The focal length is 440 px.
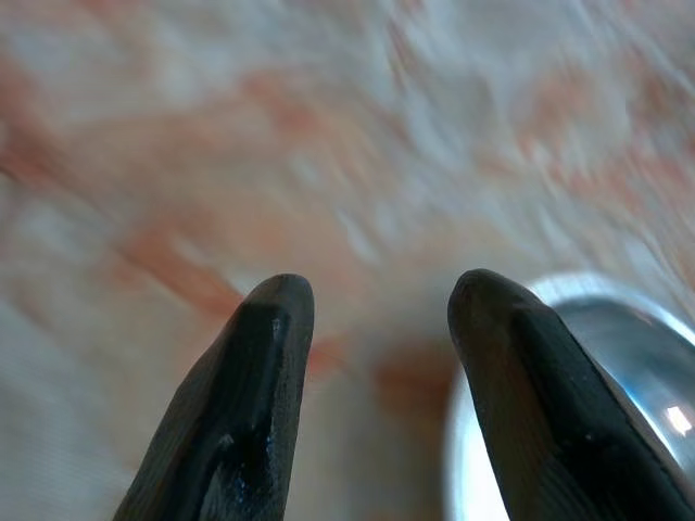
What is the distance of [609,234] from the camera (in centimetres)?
28.8

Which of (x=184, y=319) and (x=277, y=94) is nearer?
(x=184, y=319)

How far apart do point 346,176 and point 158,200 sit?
0.303 feet

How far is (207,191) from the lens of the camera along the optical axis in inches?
7.73

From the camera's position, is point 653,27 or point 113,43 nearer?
point 113,43

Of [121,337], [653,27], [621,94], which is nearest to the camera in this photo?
[121,337]

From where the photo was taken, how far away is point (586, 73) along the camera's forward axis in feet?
1.21

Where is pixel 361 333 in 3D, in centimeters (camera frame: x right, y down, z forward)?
(0.4, 3.1, 19.4)

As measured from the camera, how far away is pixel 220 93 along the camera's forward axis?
0.726ft

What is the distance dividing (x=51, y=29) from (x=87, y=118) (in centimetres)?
5.2

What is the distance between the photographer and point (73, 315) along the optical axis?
15.7cm

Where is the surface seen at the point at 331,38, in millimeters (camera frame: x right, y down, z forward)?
(-12, -139, 268)

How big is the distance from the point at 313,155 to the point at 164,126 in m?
0.07

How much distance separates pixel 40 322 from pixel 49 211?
45mm

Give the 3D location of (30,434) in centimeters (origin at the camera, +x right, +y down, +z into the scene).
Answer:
(-10.2, 5.4, 13.9)

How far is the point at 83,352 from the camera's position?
0.15 metres

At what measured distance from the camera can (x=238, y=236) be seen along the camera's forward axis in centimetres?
19.3

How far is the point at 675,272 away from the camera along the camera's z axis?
0.973 ft

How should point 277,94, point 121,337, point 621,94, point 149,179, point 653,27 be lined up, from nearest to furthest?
point 121,337, point 149,179, point 277,94, point 621,94, point 653,27

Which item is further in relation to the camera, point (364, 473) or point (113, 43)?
point (113, 43)

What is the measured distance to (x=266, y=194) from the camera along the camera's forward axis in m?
0.21

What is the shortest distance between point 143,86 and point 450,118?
176 mm

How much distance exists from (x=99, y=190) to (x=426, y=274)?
5.96 inches
